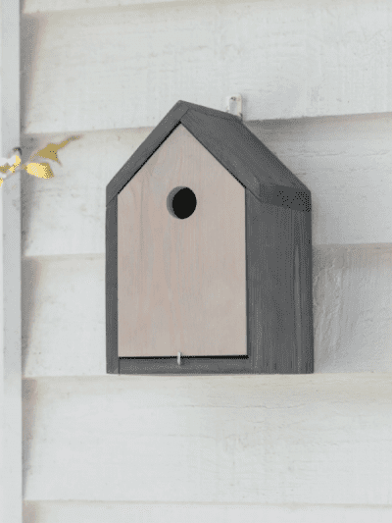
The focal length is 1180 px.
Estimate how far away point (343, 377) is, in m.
1.168
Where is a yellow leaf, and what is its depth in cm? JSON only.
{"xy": [54, 149], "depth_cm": 122.2}
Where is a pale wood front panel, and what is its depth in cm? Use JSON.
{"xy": [182, 258], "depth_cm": 105.1}
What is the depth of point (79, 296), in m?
1.228
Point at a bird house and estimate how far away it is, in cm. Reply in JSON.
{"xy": [208, 254], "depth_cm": 104.5}
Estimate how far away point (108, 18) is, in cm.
124.1
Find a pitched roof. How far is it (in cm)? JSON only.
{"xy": [225, 151], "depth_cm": 105.0}
